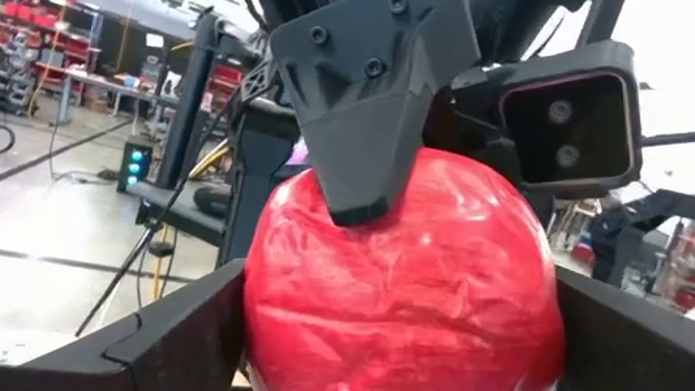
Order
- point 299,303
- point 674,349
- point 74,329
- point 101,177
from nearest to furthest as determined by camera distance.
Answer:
point 674,349 < point 299,303 < point 74,329 < point 101,177

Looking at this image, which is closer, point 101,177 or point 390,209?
point 390,209

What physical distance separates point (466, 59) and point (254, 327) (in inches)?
3.55

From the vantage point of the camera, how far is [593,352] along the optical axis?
0.082 meters

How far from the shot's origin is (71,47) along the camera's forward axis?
4484mm

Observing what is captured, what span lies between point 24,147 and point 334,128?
490.4 centimetres

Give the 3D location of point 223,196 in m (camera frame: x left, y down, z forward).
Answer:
(0.255, 0.002, 0.876)

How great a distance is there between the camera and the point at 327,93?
11.4cm

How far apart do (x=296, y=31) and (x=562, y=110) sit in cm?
10.0

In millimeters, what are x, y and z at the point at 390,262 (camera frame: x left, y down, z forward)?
(-8, 13, 81)

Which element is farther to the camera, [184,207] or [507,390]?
[184,207]

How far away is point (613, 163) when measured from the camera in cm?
15.4

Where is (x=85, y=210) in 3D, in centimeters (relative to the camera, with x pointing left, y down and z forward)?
(198.8, 11.5, 322.1)

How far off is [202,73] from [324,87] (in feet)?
2.930

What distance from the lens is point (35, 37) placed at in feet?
14.375

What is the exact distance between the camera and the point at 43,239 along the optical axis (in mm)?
2595

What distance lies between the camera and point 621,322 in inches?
2.91

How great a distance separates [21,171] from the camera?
3515mm

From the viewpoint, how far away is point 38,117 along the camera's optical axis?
4.618 m

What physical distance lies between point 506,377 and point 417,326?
0.020 m

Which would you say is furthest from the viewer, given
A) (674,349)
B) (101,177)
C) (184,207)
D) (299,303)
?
(101,177)

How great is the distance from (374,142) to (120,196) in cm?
416.5

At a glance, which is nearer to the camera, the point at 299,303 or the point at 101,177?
the point at 299,303
